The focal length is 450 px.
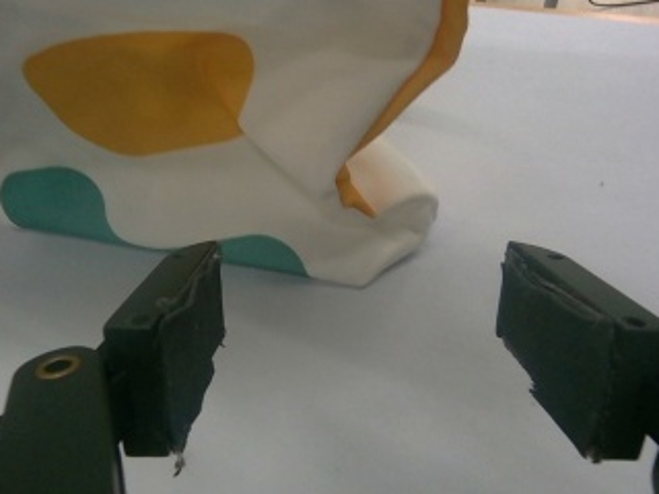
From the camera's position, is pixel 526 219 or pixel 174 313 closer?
pixel 174 313

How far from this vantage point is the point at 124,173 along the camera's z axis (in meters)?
0.21

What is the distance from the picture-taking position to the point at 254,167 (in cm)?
20.4

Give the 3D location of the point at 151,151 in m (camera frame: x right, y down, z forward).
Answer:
(-0.084, -0.045, 0.208)

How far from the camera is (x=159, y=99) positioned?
7.38 inches

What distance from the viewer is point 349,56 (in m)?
0.15

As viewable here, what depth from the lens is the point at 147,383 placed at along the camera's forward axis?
0.07 m

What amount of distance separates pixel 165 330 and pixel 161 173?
0.526ft

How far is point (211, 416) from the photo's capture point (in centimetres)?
17.3

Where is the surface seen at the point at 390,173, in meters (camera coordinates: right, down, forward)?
(0.027, -0.033, 0.201)

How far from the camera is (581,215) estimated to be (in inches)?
8.77

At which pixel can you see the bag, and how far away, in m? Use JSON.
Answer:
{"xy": [155, 114], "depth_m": 0.193}

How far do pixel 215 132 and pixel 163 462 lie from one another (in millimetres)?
136

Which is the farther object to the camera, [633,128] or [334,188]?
[633,128]

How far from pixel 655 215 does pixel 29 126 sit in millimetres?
296

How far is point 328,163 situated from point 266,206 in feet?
0.17

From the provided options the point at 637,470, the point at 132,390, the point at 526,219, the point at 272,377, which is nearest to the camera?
the point at 132,390

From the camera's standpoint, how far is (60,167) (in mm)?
213
